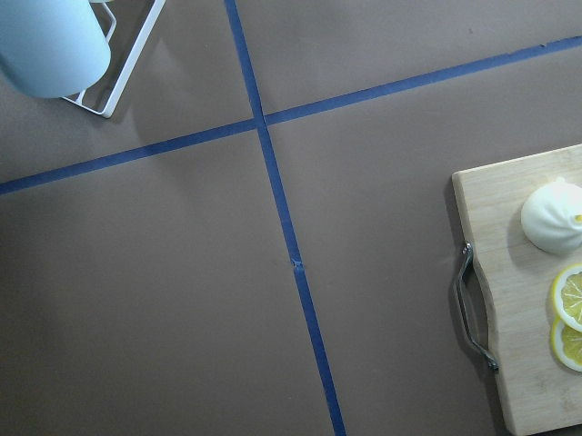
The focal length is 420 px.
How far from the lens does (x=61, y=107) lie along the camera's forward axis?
1.273 ft

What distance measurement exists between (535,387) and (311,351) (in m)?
0.197

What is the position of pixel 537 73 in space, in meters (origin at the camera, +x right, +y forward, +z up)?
(0.224, 0.384, 0.134)

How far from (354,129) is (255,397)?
261 millimetres

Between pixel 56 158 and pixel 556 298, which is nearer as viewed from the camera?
pixel 556 298

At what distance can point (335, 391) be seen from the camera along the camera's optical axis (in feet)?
1.266

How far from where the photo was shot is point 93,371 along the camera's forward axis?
388 mm

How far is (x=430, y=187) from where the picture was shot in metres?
0.385

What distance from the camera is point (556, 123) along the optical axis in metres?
0.383

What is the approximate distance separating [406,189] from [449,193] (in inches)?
1.53

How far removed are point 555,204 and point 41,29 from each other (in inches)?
15.27

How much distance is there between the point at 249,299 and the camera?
1.268 feet

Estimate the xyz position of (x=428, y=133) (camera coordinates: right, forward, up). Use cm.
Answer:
(12.5, 38.5, 8.0)

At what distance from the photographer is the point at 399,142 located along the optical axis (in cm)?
38.5

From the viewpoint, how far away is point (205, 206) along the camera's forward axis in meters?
0.387

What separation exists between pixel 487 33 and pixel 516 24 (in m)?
0.028

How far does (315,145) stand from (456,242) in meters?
0.156

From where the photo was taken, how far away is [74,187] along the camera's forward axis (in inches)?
15.28

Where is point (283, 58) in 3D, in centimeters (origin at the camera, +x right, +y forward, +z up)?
(-0.7, 38.7, 14.8)

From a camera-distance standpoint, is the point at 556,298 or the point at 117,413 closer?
the point at 556,298
